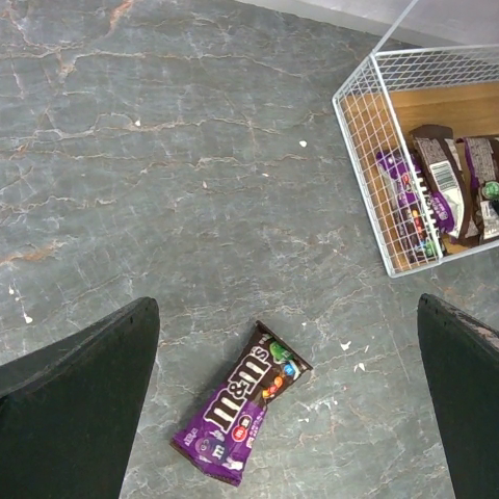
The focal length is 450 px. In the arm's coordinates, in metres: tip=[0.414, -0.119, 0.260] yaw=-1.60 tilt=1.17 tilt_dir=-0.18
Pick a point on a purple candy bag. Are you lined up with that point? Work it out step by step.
Purple candy bag: at (215, 441)
Going straight down, the gripper lands at: (188, 346)
Error right in the picture ≈ 0.020 m
Error up in the picture ≈ -0.071 m
Picture right, in the arm's axes = (cos(yaw), sin(yaw)) = (cos(-1.60), sin(-1.60)) = (-0.029, -1.000)
Picture up, in the arm's axes = (-sin(yaw), cos(yaw)) = (1.000, -0.029)
Move = error right × picture right + error up × picture up = 0.020 × (-0.029, -1.000) + (-0.071) × (1.000, -0.029) = (-0.072, -0.018) m
New position = tip + move = (0.414, -0.119) + (-0.072, -0.018) = (0.342, -0.137) m
Distance to move = √((-0.072)² + (-0.018)²) = 0.074 m
Lined up (within 0.02 m)? 0.074 ≥ 0.02, so no
